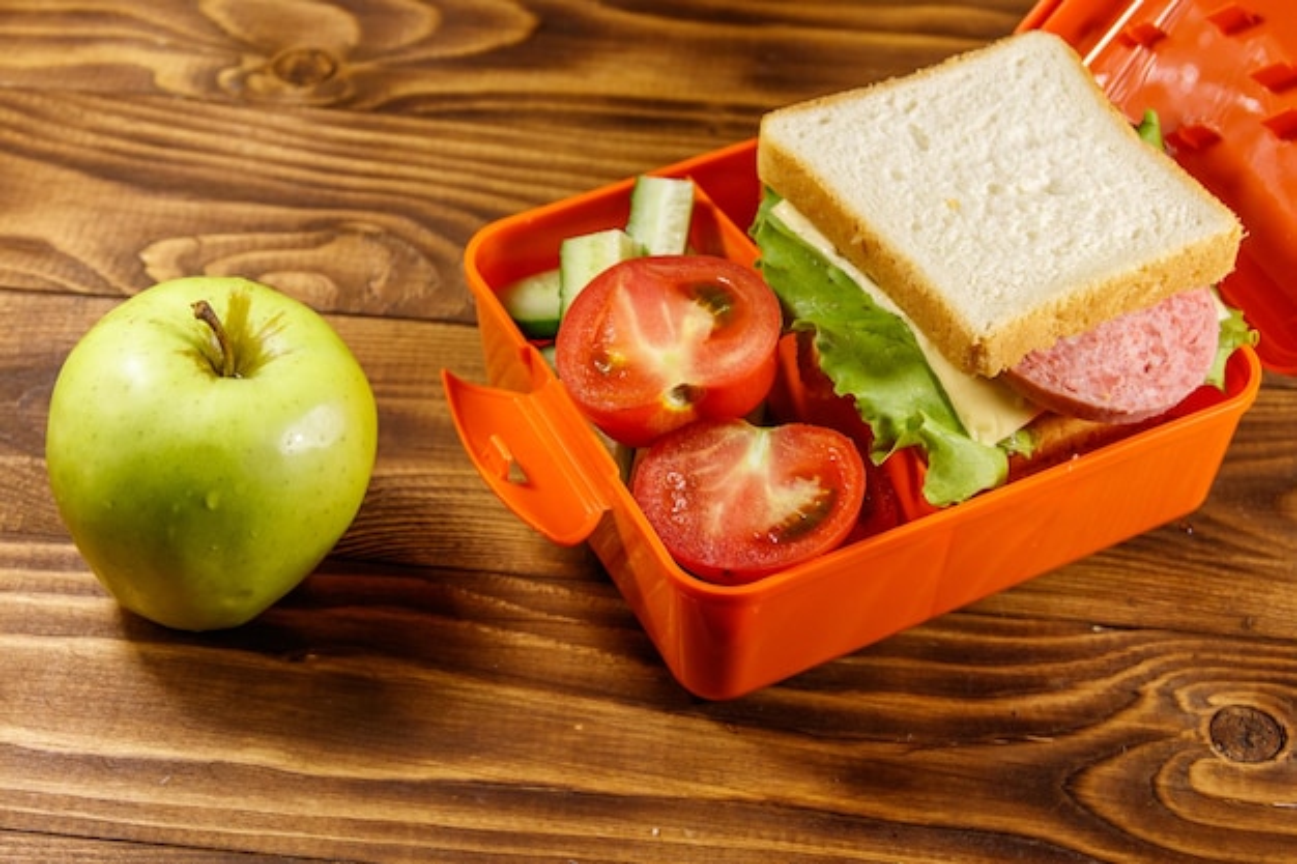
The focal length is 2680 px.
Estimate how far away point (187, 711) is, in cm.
66.4
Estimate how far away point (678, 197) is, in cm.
71.5
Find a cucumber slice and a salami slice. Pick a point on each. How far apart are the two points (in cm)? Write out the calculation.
Cucumber slice: pixel (591, 260), depth ≈ 70.0 cm
Salami slice: pixel (1126, 363), depth ≈ 65.9 cm
Difference across the image ≈ 13.5 cm
Depth difference = 70.0 - 65.9 = 4.1 cm
Total distance = √(difference across the image² + depth difference²) = √(13.5² + 4.1²) = 14.1 cm
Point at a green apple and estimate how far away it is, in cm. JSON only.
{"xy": [208, 448], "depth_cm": 63.8}
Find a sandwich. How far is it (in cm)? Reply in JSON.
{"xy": [993, 260], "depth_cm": 65.8}
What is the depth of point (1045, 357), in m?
0.659
